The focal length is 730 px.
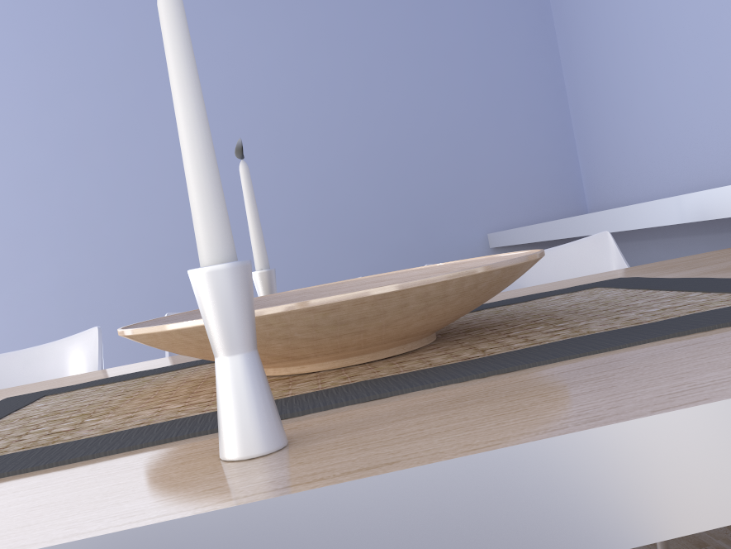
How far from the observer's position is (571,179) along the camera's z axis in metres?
3.19

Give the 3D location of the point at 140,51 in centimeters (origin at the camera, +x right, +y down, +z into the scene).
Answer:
(-92, -91, 300)

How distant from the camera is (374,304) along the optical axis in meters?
0.64

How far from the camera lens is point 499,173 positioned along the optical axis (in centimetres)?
315

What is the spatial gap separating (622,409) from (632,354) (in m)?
0.17

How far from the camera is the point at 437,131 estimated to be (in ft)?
10.3

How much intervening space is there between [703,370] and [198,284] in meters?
0.33

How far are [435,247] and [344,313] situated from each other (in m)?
2.51

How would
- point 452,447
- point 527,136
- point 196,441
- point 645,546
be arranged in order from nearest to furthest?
point 452,447 → point 196,441 → point 645,546 → point 527,136

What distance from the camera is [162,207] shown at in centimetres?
301

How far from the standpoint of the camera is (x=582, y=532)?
0.39m

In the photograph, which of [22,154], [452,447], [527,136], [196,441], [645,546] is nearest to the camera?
[452,447]

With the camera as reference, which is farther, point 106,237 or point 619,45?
point 106,237

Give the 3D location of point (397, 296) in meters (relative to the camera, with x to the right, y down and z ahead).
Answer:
(0.03, 0.02, 0.64)

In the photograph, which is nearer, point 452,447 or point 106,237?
point 452,447

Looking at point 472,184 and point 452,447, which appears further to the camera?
point 472,184

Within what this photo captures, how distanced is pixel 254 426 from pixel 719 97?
210cm

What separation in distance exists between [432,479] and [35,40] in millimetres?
3103

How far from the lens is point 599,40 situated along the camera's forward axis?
2.80m

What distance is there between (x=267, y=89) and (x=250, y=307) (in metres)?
2.72

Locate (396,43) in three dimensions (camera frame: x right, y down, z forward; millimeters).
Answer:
(133, -981, 3108)

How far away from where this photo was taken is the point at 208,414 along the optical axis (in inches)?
24.7

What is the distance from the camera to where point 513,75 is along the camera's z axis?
316 centimetres
